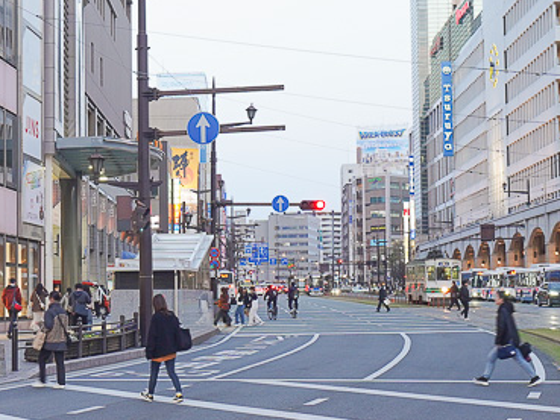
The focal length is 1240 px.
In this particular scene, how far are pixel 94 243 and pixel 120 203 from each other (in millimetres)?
12744

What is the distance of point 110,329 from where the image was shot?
30.3 metres

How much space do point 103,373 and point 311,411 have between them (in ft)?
28.9

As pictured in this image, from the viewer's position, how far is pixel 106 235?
7144 cm

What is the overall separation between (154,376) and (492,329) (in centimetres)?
2693

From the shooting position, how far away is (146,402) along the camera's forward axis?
17922mm

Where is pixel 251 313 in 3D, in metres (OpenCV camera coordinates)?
(-1.50, 5.22, 63.37)

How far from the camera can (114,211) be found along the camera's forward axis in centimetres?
7400

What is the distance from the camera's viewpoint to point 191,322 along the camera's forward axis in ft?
174

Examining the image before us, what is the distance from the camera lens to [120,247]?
77580mm

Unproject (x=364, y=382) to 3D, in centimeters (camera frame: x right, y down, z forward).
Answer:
(141, 292, 2148)

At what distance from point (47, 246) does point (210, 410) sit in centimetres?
3332

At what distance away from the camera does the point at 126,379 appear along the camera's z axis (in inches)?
891

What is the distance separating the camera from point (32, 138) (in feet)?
155

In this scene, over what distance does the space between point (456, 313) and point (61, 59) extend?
81.6ft

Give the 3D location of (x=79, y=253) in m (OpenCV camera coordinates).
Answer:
(-9.33, 2.07, 57.39)

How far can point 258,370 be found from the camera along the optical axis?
25.0m
